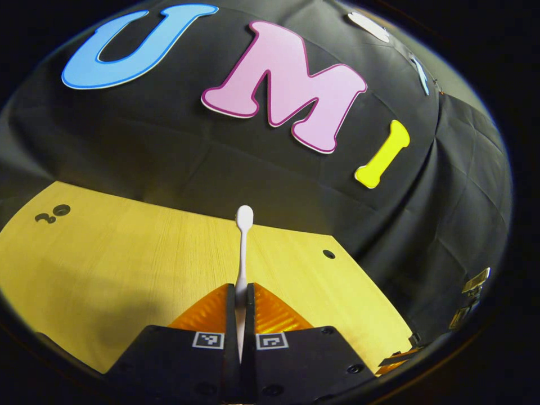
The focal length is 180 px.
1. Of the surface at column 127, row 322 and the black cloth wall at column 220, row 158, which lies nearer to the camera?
The surface at column 127, row 322
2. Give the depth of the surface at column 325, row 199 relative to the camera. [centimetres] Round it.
~57 cm
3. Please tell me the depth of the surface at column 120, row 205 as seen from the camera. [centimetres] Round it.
~35 cm
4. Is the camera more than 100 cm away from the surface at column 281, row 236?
No
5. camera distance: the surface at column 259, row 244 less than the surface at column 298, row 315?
No
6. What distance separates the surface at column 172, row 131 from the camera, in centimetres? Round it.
~31 cm
